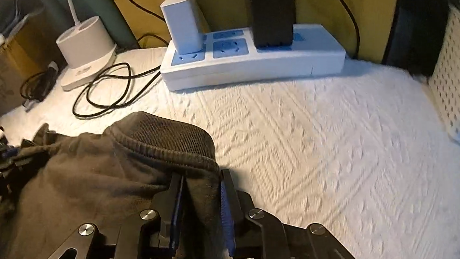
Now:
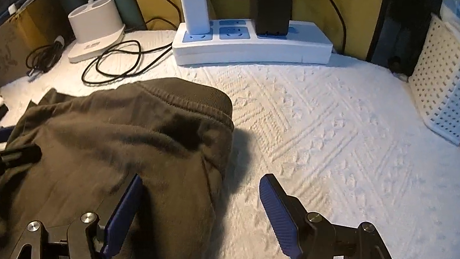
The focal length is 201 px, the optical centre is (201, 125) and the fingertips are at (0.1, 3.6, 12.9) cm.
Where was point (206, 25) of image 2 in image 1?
[197, 42]
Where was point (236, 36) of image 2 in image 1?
[232, 52]
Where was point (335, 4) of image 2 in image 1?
[344, 1]
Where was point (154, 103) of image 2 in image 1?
[128, 155]
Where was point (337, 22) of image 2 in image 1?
[348, 22]
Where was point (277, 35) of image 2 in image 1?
[280, 46]
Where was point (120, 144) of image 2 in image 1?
[102, 196]
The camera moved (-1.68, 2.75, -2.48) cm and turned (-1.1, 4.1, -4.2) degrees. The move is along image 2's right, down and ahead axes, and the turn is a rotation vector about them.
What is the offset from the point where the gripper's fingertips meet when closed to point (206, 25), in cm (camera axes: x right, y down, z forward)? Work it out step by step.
In image 1: (197, 42)
Lens distortion: small
Without the rotation = (197, 42) rotated by (1.1, -4.1, 4.2) degrees = (189, 37)
Disparity in x = 189 − 206 = -17 px
Pixels from centre = 189 − 201 = -12 px
Depth = (focal length × move right − pixels from centre × move ahead) ÷ disparity = (201 × (-1.68) − (-12) × (-2.48)) ÷ (-17) = (-337.68 − 29.76) ÷ (-17) = -367.44 ÷ (-17) = 21.6 cm
Right of the camera ≈ 0.6 cm
Down from the camera ≈ -11.7 cm
Offset = (right, down, depth) − fingertips = (0.6, -11.7, 21.6) − (0.1, 3.6, 12.9) = (0.5, -15.3, 8.7) cm
Is that point where the fingertips would close? no
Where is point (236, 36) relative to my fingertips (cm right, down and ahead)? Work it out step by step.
In image 1: (232, 52)
Lens distortion: too large to triangulate
Depth ≈ 20.3 cm
Right of the camera ≈ 3.8 cm
Down from the camera ≈ -9.7 cm
Offset = (right, down, depth) − fingertips = (3.8, -9.7, 20.3) − (0.1, 3.6, 12.9) = (3.7, -13.3, 7.4) cm
Is that point where the fingertips would close? no
